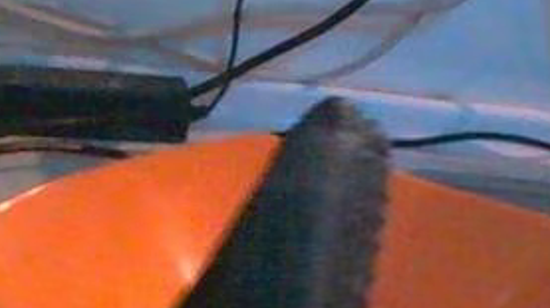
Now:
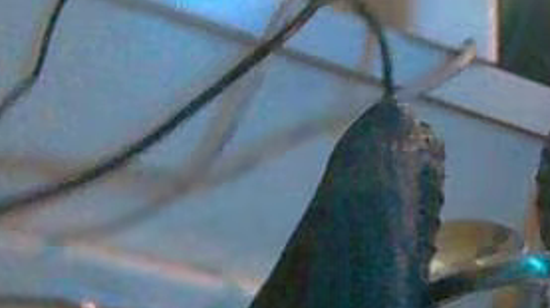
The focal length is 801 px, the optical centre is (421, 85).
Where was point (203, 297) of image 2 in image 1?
[440, 120]
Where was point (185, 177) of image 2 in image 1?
[415, 12]
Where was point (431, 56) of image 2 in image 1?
out of view
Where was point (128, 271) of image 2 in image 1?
[379, 101]
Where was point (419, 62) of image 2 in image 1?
out of view
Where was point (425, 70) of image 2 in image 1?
out of view
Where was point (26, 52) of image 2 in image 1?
out of view
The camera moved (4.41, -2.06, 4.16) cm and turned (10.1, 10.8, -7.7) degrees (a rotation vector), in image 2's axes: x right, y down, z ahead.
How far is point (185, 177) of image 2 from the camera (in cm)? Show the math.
In image 1: (415, 12)
Lens distortion: small
With the camera's turn undone = (415, 12) rotated by (-10.1, -10.8, 7.7) degrees = (263, 143)
Shift in x = 263 - 185 = 78 px
Pixels from centre = 263 - 421 = -158 px
Depth = (focal length · move right - pixels from centre · move ahead) / shift = (801 · 4.41 - (-158) · 4.16) / 78 = (3532.41 - (-657.28)) / 78 = 4189.69 / 78 = 53.7 cm
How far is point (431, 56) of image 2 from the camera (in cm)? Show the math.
In image 1: out of view, so can't triangulate
Depth by eye ≈ 56.9 cm
